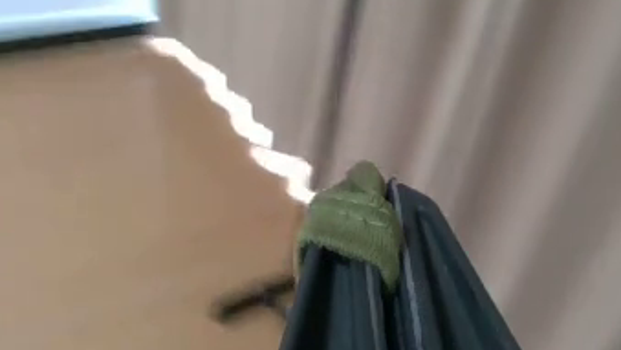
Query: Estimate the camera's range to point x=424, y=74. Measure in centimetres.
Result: 105.8 centimetres
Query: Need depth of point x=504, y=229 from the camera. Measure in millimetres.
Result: 1025 millimetres
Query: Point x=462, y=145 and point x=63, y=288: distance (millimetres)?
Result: 844 millimetres
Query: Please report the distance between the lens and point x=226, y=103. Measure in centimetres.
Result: 171.4 centimetres
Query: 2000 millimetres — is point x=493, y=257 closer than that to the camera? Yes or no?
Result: yes
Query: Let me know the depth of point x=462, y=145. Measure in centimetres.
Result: 105.3 centimetres
